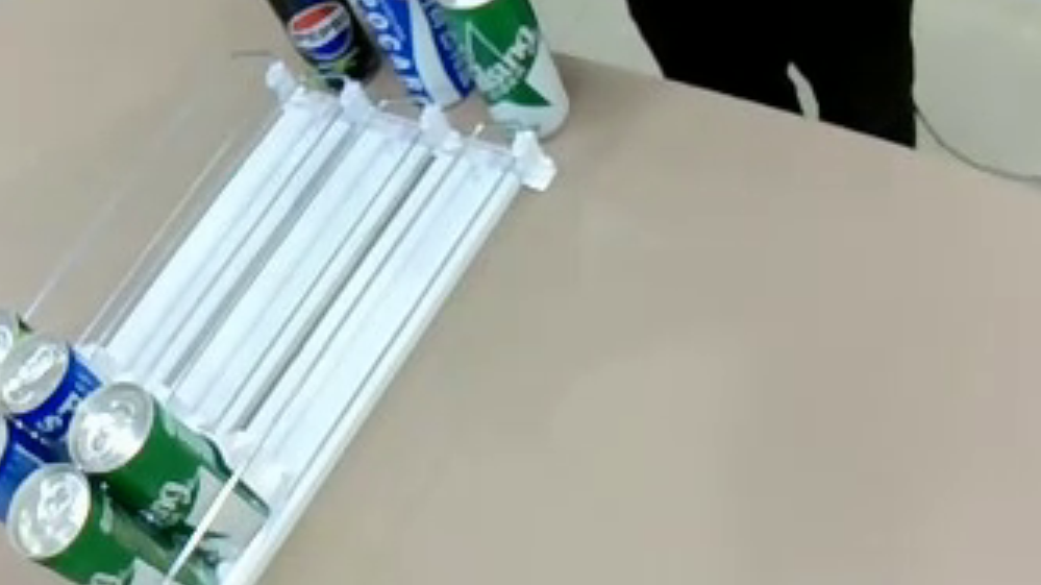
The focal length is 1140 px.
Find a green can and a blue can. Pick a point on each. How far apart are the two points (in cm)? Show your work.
Green can: at (167, 470), depth ~ 57.8 cm
Blue can: at (42, 376), depth ~ 60.6 cm
Difference across the image ~ 8.9 cm
Depth difference = 60.6 - 57.8 = 2.8 cm
Straight-line distance = sqrt(difference across the image**2 + depth difference**2) = sqrt(8.9**2 + 2.8**2) = 9.3 cm
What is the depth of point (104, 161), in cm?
91.2
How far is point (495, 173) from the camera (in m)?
0.74
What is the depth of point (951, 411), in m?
0.55
